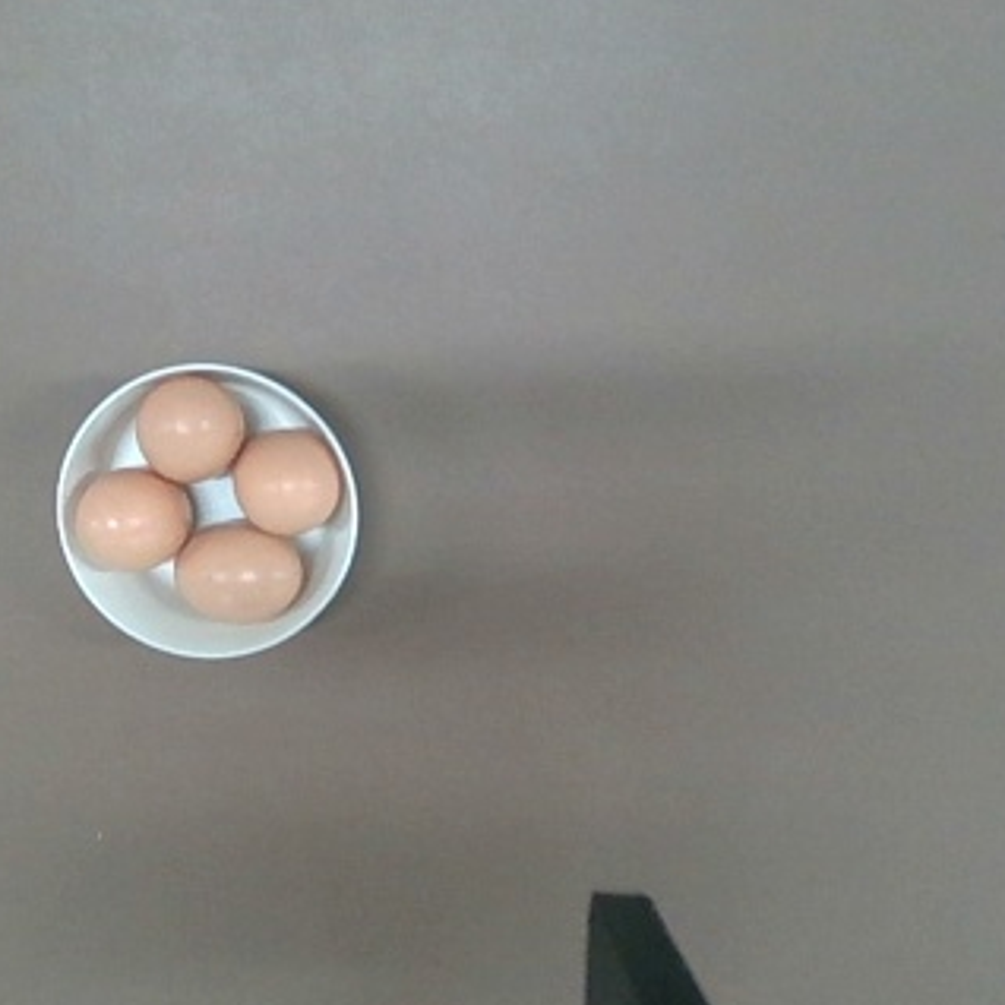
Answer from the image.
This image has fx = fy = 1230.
**Should I tell someone to clear more table space for the bowl seen at (140, 598) than for the brown egg seen at (238, 573)?
Options: no | yes**
yes

**From the viewpoint of someone looking out from the camera, is the brown egg seen at (238, 573) on their left or right?
Options: right | left**
left

**If this photo were printed on thin paper and viewed from the back against a light, which side would the brown egg seen at (238, 573) be on, left or right?
Options: left | right**
right

